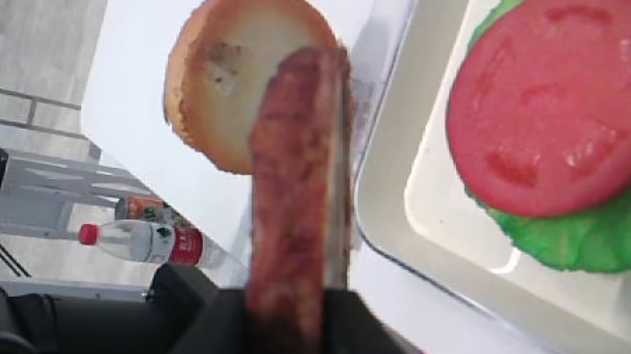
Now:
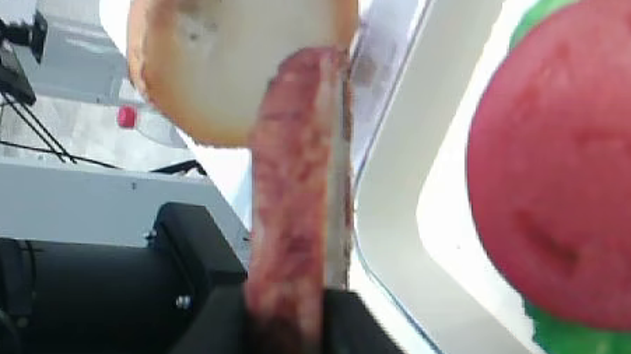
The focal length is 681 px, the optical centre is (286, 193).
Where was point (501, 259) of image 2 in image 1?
[481, 192]
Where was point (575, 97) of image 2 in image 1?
[519, 69]
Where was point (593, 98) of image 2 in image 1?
[531, 67]
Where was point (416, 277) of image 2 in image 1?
[410, 249]
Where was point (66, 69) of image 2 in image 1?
[20, 202]
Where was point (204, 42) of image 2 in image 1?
[227, 84]
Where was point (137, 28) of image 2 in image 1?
[177, 73]
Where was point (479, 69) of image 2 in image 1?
[441, 89]
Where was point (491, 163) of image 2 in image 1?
[465, 128]
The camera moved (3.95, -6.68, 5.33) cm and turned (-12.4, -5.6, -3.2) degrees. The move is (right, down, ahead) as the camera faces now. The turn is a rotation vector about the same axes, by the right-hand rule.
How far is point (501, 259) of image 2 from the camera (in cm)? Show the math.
Same point in image 1: (481, 192)
Lens distortion: small
With the camera's turn undone = (481, 192) rotated by (12.4, 5.6, 3.2) degrees = (565, 53)
Parallax in y = 53 - 259 = -206 px
Pixels from centre = 53 - 193 = -140 px
Depth = (focal length · move down - pixels from centre · move ahead) / parallax = (681 · (-6.68) - (-140) · 5.33) / (-206) = (-4549.08 - (-746.2)) / (-206) = -3802.88 / (-206) = 18.5 cm
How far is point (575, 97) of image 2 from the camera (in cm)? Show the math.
Same point in image 1: (519, 69)
Lens distortion: small
With the camera's turn undone = (519, 69) rotated by (12.4, 5.6, 3.2) degrees = (627, -84)
Parallax in y = -84 - 97 = -181 px
Pixels from centre = -84 - 193 = -277 px
Depth = (focal length · move down - pixels from centre · move ahead) / parallax = (681 · (-6.68) - (-277) · 5.33) / (-181) = (-4549.08 - (-1476.41)) / (-181) = -3072.67 / (-181) = 17.0 cm
